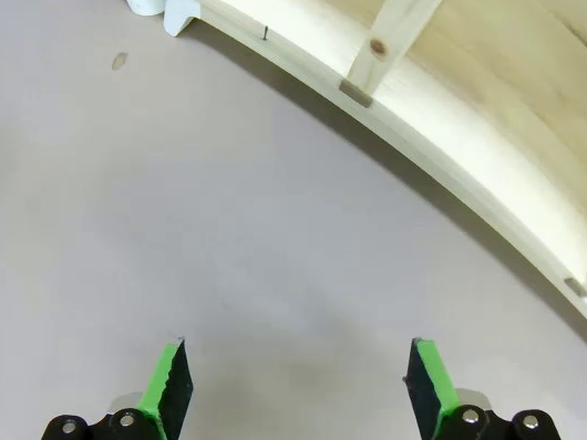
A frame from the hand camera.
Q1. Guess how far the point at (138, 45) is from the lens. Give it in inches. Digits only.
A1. 10.5

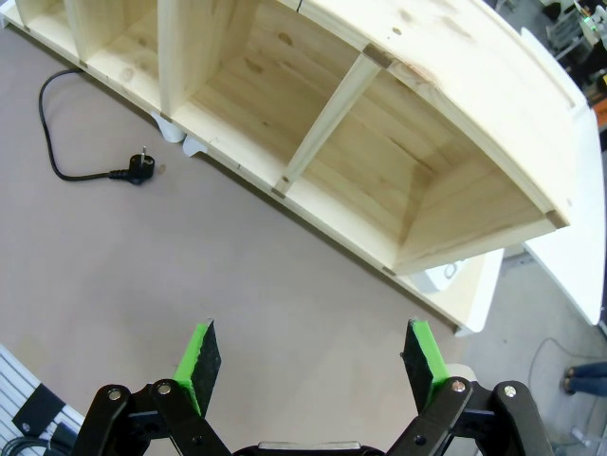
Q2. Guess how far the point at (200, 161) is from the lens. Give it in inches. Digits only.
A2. 19.0

